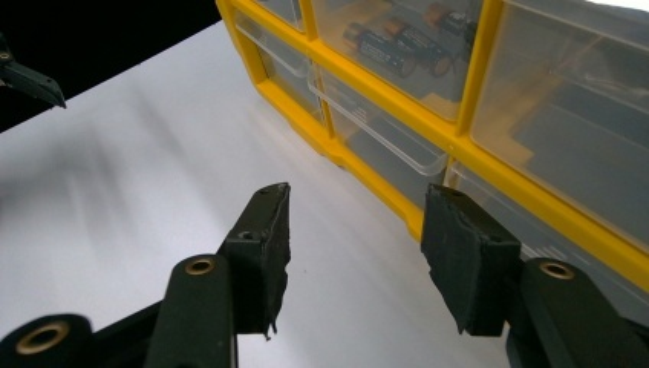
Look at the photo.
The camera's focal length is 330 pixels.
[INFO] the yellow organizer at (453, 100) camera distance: 152 millimetres.
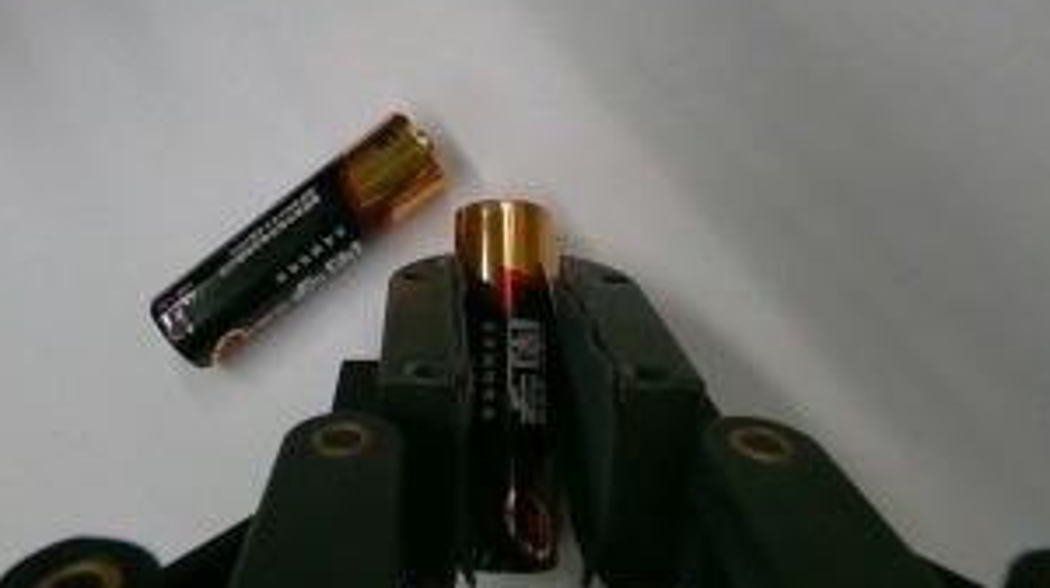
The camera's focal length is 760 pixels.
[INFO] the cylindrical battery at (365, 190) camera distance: 113 millimetres.
